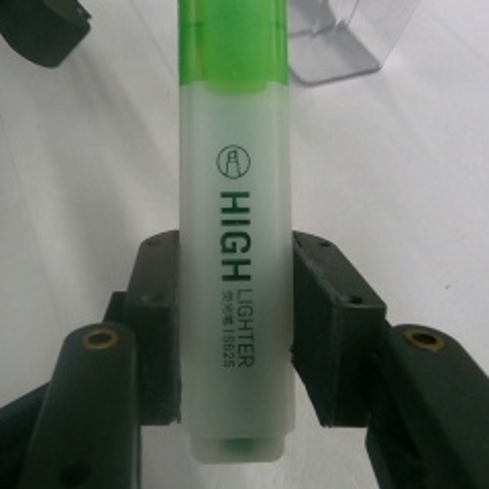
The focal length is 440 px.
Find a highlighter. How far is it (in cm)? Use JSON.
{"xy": [235, 204], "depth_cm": 8.0}
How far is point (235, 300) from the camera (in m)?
0.08
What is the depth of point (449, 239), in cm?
20.2
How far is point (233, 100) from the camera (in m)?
0.08
